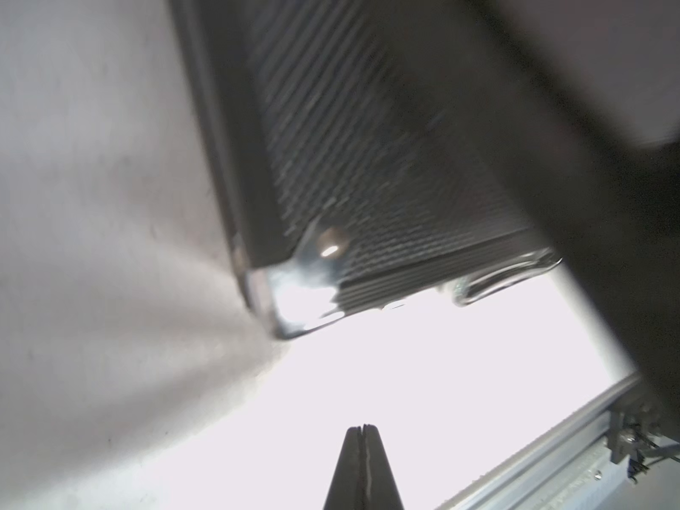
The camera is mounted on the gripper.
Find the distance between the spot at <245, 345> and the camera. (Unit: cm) Maybe 12.1cm.
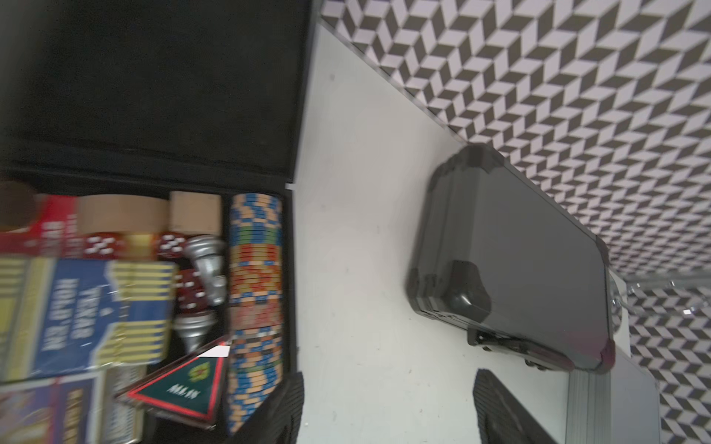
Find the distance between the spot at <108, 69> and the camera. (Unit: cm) Maybe 16.2cm.
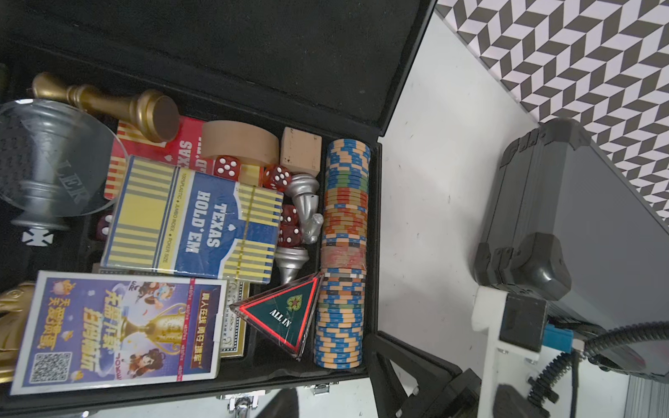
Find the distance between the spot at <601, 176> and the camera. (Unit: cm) Maybe 31.2cm.
